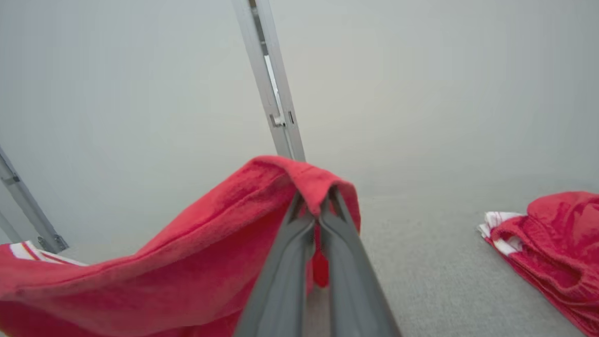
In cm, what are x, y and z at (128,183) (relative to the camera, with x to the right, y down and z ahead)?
(-57.2, 5.0, 85.9)

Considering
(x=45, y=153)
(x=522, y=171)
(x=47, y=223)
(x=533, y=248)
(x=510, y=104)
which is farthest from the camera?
(x=47, y=223)

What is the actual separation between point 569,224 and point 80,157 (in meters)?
1.176

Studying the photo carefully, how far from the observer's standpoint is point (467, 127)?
636 millimetres

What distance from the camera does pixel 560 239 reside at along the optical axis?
23.5cm

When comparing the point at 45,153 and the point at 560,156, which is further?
the point at 45,153

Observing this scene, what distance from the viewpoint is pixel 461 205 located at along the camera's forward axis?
0.365m

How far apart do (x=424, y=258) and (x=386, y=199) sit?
0.155 meters

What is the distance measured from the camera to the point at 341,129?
0.686 meters

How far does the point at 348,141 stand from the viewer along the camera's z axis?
69.7cm

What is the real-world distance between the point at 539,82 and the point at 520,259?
57.2 cm

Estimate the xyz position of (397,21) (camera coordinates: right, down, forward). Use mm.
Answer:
(228, -342, 571)

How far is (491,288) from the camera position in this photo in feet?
0.770

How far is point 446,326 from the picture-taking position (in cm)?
21.4

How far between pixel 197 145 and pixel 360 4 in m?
0.578

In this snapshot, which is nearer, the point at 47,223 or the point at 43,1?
the point at 43,1

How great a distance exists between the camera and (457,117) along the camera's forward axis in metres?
0.630

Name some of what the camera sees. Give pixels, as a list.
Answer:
- red cloth [185, 274]
